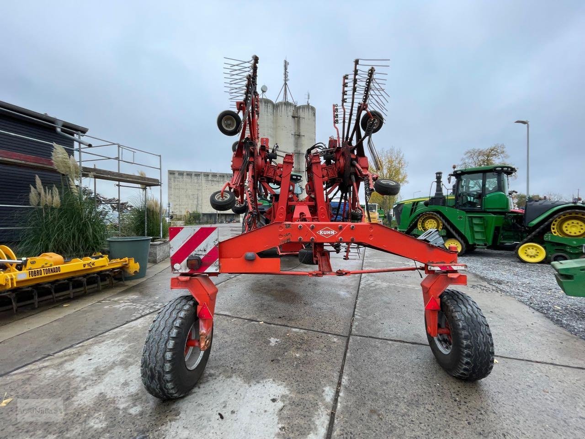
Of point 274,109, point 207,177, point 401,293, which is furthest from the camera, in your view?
point 207,177

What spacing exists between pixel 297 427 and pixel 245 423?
13.4 inches

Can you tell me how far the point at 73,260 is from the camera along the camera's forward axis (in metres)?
4.01

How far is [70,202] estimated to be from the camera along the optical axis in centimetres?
521

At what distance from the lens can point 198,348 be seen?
6.81ft

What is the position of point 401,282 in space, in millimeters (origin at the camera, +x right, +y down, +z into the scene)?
(2196, 1272, 5070)

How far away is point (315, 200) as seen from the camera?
12.6 ft

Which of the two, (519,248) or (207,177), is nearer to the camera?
(519,248)

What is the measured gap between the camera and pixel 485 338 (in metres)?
1.87

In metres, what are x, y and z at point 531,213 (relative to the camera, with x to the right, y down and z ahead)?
(6.97, -0.17, 7.30)

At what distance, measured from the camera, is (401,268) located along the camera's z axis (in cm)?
261

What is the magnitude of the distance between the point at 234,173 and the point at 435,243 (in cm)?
296

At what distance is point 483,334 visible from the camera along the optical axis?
6.16ft

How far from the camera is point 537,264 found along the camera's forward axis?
708cm

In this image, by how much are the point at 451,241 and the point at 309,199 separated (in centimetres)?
693

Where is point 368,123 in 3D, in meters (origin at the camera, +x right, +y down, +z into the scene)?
(1.03, -1.30, 3.40)

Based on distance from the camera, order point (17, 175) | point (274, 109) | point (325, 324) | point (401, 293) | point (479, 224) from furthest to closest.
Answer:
point (274, 109)
point (479, 224)
point (17, 175)
point (401, 293)
point (325, 324)

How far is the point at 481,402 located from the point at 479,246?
30.2ft

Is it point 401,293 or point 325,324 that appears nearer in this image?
point 325,324

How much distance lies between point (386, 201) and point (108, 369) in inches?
1056

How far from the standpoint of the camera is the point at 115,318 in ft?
10.8

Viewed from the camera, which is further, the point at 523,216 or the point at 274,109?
the point at 274,109

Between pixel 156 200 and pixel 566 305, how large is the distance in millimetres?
9388
